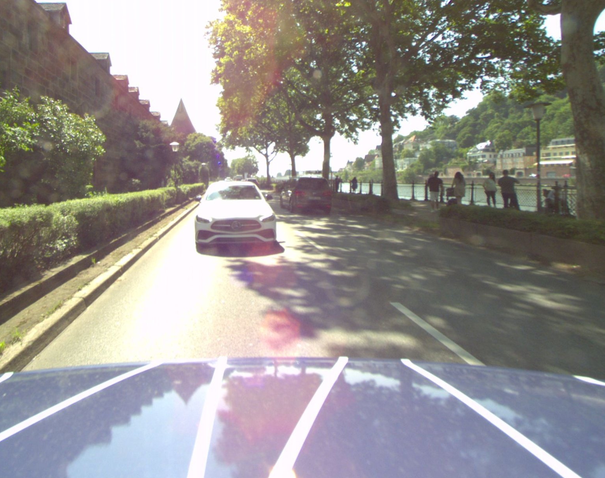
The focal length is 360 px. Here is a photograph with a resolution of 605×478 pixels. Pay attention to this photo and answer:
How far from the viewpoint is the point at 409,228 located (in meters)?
12.8

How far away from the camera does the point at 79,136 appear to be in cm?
1151

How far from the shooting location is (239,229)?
745 centimetres

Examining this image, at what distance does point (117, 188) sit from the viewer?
960 inches

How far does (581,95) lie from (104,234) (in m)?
10.7

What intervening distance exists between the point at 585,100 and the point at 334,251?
6.39 m

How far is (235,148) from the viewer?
205 ft

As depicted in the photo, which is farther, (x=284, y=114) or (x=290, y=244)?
(x=284, y=114)

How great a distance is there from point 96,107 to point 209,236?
17889 millimetres

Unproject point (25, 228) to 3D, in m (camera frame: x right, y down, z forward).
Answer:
(-3.43, -0.07, 3.83)

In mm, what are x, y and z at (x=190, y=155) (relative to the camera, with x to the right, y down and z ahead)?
(-22457, -16425, 66890)

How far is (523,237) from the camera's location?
8.48 m

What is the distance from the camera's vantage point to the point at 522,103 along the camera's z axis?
20524 millimetres

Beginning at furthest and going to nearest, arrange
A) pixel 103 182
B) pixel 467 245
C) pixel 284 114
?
1. pixel 284 114
2. pixel 103 182
3. pixel 467 245

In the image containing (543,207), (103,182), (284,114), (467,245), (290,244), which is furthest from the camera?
(284,114)

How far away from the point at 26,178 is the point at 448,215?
1319cm

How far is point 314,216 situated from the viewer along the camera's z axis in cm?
1569

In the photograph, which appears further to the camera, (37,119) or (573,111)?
(37,119)

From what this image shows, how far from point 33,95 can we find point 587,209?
18.0 meters

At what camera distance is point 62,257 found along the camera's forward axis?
4.96 m

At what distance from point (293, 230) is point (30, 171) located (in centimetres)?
956

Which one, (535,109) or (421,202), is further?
(421,202)

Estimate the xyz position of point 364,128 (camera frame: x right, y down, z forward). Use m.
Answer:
(7.03, -13.51, 44.50)
